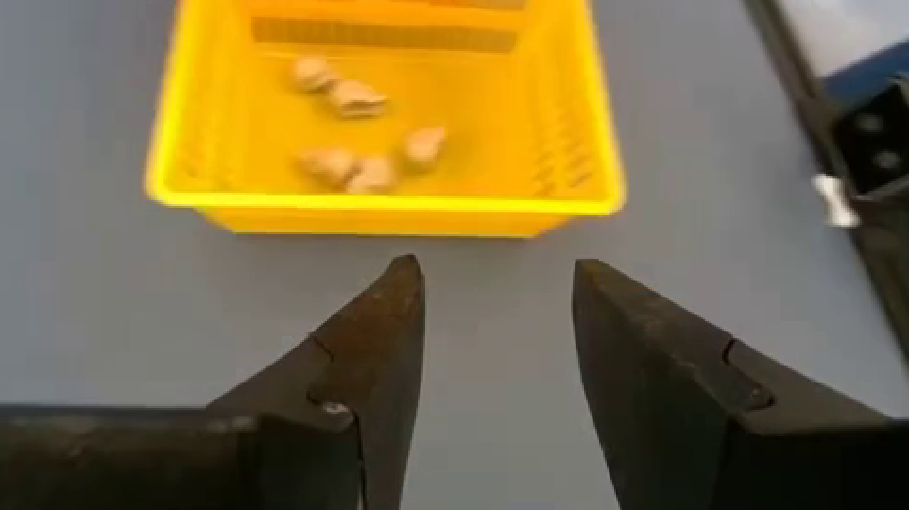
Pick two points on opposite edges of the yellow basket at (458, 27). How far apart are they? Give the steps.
Actual size: about 15.2 cm
Edge pixels: (166, 80), (605, 101)
Apparent size = sqrt((605 - 166)^2 + (101 - 80)^2) = 440 px
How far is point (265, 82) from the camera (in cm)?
27.2
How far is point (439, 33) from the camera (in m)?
0.28
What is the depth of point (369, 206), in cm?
19.3
